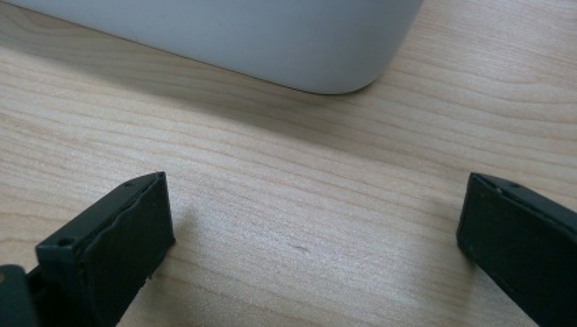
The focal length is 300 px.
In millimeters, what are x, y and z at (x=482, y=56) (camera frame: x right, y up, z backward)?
(88, 48, -133)

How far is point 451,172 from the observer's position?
0.351ft

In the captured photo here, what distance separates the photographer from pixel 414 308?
0.087m

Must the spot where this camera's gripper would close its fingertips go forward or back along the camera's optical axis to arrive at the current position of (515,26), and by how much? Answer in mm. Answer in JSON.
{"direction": "forward", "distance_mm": 29}

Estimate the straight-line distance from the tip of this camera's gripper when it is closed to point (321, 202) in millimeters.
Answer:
13

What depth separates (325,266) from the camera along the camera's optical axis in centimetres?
9.3

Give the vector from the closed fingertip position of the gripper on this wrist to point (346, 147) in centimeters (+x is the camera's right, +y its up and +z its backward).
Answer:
(1.3, 1.2, 0.1)

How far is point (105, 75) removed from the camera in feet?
0.419

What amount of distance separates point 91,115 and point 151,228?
0.072 meters

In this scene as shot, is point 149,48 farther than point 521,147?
Yes

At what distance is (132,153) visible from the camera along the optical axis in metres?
0.110

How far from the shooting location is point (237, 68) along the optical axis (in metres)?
0.121

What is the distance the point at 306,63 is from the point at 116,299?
0.088 m

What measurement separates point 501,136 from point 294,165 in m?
0.081

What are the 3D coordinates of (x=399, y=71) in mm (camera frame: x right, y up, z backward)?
(49, 40, -129)

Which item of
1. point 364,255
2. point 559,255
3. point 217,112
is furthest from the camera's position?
point 217,112

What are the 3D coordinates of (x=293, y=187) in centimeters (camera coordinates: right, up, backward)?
(0.2, -0.8, -10.4)

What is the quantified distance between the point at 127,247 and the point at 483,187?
0.086m

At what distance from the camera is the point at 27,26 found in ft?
0.465

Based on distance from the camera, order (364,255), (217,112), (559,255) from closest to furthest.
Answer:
(559,255) → (364,255) → (217,112)

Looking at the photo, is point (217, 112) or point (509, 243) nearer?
point (509, 243)

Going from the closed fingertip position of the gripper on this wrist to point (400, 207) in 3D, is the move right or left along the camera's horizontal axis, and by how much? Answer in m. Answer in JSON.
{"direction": "right", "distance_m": 0.030}

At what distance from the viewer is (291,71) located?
0.110m

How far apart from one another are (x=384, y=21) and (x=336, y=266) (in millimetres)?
76

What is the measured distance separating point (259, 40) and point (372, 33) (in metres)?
0.037

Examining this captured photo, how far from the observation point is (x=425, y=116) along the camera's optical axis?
11.8cm

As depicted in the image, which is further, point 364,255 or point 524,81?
point 524,81
